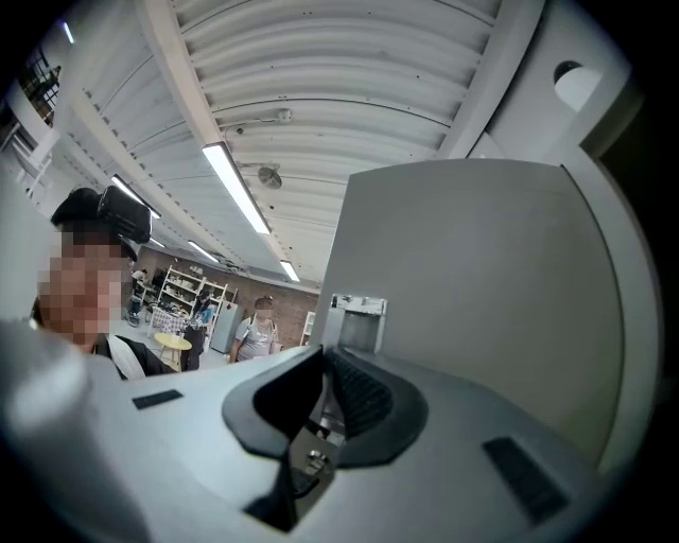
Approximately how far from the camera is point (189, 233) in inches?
125.39

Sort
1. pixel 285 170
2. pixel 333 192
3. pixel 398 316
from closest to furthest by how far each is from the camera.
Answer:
pixel 398 316 → pixel 285 170 → pixel 333 192

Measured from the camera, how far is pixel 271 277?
4.821 meters

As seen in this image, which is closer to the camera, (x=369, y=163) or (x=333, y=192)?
(x=369, y=163)

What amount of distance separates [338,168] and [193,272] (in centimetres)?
605.5

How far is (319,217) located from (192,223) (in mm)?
2943

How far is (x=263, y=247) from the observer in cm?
328.0

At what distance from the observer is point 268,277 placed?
481.1 centimetres

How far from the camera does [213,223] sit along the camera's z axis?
2667 mm

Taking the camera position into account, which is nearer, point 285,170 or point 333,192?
point 285,170

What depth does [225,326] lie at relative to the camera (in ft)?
13.197

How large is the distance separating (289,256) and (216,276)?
3634 mm

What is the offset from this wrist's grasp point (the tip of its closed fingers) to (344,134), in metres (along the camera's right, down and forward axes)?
(0.090, -1.076, 0.873)

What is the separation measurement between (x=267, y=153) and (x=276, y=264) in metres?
3.160

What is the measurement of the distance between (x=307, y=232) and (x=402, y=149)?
1735 millimetres

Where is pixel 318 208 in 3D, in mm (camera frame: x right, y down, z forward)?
(-171, -762, 1849)

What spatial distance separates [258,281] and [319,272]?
2390mm

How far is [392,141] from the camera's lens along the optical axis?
953 millimetres

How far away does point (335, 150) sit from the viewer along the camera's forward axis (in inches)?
44.14

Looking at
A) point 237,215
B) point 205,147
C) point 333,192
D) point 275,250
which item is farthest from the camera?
point 275,250

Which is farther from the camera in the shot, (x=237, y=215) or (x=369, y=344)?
(x=237, y=215)

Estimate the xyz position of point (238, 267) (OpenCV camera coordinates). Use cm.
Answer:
(-302.2, -13.2, 470.9)

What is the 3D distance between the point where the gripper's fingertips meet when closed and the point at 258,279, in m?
5.283

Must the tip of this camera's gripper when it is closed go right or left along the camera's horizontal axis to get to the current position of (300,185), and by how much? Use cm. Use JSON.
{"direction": "left", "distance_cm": 33.1}

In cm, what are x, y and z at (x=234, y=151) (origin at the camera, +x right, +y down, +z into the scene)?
(-95.6, -118.1, 120.8)

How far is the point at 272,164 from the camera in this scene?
102.2 centimetres

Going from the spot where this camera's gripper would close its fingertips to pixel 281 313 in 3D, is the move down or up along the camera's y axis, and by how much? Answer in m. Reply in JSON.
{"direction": "down", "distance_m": 1.240}
